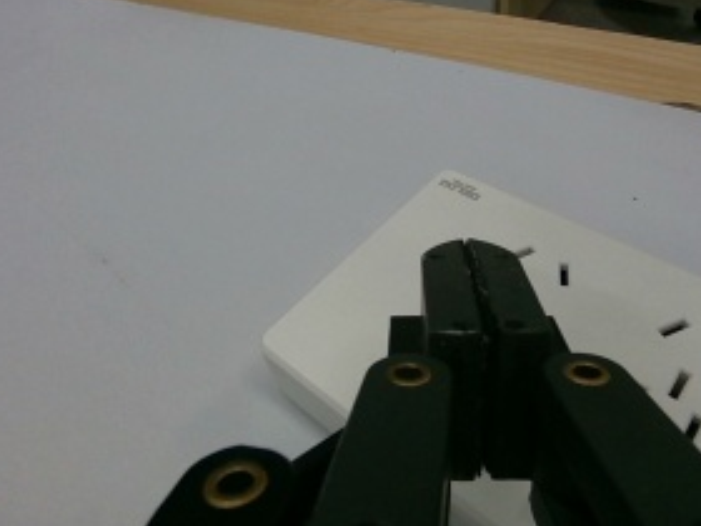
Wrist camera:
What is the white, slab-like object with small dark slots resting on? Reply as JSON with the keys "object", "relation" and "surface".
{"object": "white slab-like object with dark slots", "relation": "on", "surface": "pale, flat surface"}
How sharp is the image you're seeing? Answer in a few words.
Slightly soft and blurry.
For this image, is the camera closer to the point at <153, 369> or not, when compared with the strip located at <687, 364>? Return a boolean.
false
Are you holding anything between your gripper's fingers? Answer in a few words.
No, the fingers are closed together.
